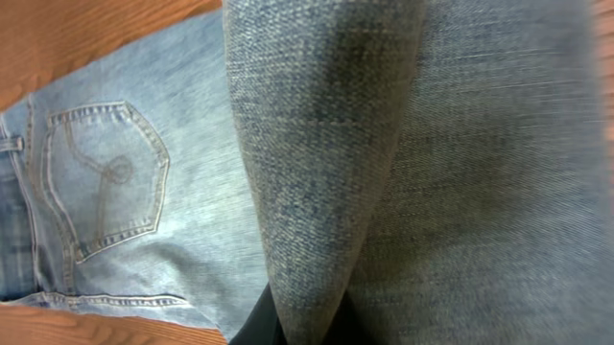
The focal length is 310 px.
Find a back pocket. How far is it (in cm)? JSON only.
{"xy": [106, 159], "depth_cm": 27.7}
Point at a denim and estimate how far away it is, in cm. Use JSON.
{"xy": [130, 242], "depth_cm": 28.5}
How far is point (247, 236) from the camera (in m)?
0.233
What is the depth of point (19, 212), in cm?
33.5
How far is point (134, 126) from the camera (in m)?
0.257
